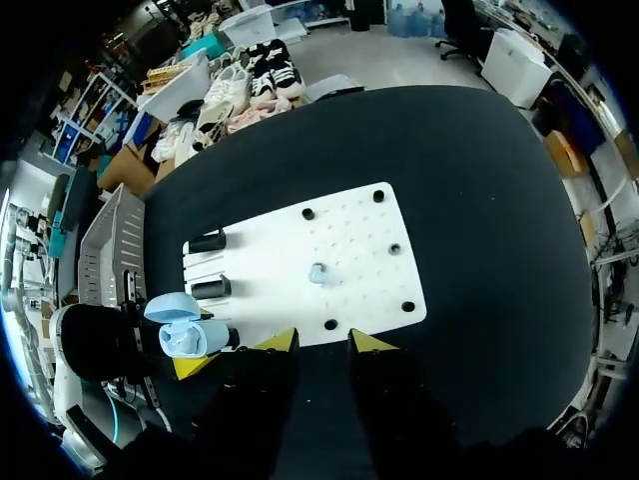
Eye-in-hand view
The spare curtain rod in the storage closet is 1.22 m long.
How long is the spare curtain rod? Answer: The spare curtain rod is 1.22 m long.
i need the depth for pixel (217, 108)
Roughly is fine. Answer: About 55 centimetres
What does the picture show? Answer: A fisheye view shows a gripper over a dark table with a white perforated board, a light blue open-lidded container, and a cluttered room behind.
If I'm looking through this camera, how far away is pixel (292, 318)? Roughly is fine. Answer: About 22 centimetres
closer one? the point at (317, 272) / the case at (186, 336) Answer: The case
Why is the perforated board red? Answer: It's white, not red.
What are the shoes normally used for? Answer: Wearing on the feet
